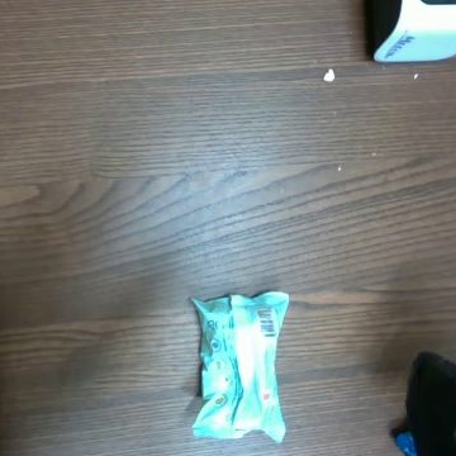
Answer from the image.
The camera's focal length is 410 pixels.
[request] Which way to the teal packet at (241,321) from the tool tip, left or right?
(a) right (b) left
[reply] a
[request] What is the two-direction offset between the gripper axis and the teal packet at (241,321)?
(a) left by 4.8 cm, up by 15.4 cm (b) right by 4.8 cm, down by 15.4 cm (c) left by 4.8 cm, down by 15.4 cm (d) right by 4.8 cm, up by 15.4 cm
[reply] b
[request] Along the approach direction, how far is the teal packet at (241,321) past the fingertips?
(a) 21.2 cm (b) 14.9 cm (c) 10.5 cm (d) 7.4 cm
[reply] a
